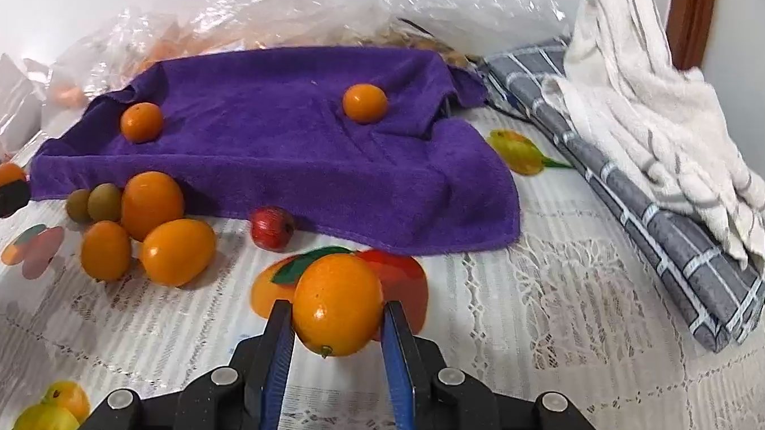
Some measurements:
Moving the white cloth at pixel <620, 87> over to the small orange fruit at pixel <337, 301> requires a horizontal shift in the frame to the left.
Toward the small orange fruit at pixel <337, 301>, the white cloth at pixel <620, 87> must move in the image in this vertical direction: down.
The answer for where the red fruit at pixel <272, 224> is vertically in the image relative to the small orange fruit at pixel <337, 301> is up.
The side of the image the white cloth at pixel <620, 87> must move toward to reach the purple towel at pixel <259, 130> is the left.
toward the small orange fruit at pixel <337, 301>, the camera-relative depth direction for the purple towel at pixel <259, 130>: closer
